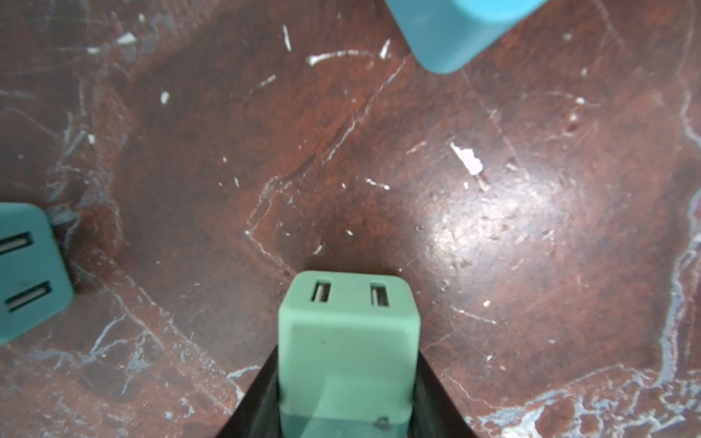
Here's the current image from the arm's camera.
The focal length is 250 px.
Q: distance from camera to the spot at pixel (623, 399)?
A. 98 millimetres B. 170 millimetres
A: A.
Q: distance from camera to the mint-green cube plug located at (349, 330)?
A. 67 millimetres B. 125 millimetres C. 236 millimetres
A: A.
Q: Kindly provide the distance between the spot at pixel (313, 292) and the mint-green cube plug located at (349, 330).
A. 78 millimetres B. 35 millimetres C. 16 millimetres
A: C.
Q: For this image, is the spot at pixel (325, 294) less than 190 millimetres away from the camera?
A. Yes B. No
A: A.
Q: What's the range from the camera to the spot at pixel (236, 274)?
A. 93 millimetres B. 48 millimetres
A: A.
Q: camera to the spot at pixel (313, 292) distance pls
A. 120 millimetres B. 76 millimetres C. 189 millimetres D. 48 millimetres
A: B.
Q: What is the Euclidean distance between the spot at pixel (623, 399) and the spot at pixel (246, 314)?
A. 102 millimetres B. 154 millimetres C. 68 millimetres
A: B.
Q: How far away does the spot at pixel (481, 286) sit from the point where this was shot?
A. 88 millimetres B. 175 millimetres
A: A.
